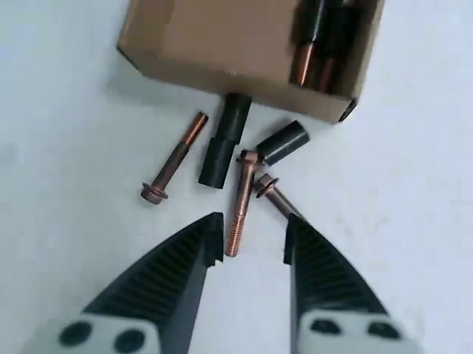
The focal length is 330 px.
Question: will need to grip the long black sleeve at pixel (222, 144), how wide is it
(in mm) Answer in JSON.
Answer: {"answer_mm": 16}

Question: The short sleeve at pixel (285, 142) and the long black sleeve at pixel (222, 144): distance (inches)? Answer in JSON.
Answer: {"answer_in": 1.6}

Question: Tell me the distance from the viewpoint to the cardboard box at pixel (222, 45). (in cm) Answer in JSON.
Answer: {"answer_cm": 24.0}

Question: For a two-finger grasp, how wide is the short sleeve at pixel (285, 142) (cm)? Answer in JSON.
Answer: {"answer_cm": 1.6}

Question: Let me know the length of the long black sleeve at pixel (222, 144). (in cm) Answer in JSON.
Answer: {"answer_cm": 6.4}

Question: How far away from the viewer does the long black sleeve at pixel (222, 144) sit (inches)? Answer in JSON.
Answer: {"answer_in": 8.6}

